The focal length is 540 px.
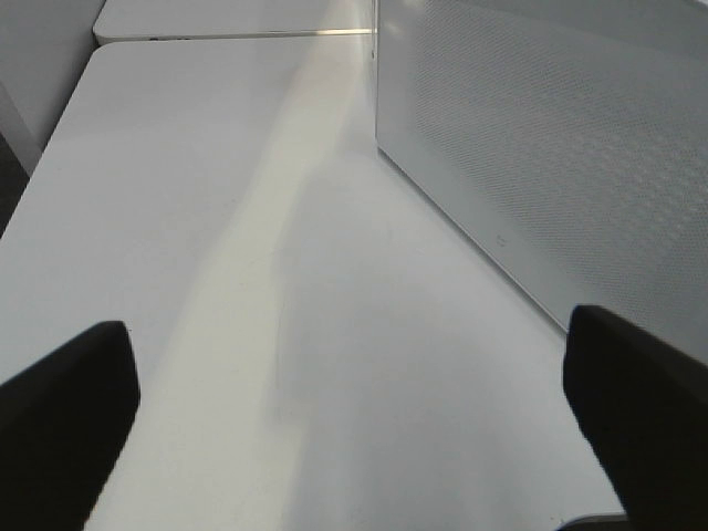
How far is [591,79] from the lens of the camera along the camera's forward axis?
29.6 cm

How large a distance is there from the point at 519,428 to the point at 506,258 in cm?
13.2

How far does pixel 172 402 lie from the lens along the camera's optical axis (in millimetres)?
382

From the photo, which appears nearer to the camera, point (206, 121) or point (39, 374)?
point (39, 374)

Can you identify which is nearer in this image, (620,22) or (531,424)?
(620,22)

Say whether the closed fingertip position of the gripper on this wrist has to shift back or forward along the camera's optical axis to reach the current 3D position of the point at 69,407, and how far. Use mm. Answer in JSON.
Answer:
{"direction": "back", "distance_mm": 23}

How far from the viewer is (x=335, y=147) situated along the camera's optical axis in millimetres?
557

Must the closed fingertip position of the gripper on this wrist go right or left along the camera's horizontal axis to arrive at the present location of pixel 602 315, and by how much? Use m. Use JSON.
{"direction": "right", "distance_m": 0.051}

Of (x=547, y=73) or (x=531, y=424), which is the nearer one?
(x=547, y=73)

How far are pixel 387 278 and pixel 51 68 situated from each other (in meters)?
0.449

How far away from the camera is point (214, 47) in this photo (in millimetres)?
687

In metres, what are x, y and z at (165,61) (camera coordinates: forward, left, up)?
(0.668, 0.227, 0.219)

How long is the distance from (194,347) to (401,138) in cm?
25.2

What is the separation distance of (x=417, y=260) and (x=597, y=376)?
1.155 feet

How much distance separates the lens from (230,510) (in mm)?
336

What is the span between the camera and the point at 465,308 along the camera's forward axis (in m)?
0.427

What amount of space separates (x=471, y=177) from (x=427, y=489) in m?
0.226

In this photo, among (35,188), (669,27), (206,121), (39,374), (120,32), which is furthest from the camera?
(120,32)

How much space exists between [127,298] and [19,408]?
378 mm

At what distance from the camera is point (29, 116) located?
555 millimetres

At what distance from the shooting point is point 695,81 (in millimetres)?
248

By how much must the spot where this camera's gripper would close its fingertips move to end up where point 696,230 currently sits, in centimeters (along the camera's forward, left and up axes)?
(15.8, -17.4, 3.7)

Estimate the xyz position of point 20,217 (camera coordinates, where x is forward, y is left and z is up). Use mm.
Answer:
(501, 301, 22)

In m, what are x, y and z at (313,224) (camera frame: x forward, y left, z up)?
(0.489, 0.034, 0.016)

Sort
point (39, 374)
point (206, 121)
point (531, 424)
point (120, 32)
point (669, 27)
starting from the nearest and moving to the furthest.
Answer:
point (39, 374) < point (669, 27) < point (531, 424) < point (206, 121) < point (120, 32)

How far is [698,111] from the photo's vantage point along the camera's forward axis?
0.252 metres

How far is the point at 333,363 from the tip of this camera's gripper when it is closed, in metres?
0.284
